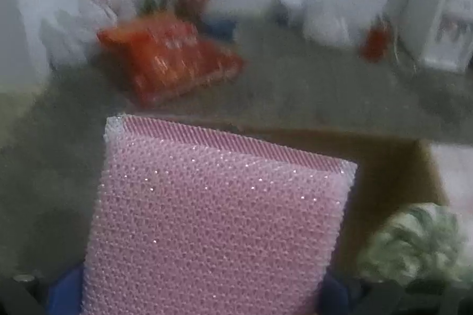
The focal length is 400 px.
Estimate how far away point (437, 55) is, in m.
1.394
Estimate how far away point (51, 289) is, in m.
0.098
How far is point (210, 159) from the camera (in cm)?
10.5
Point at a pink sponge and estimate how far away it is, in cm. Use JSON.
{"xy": [213, 231], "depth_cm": 10.5}
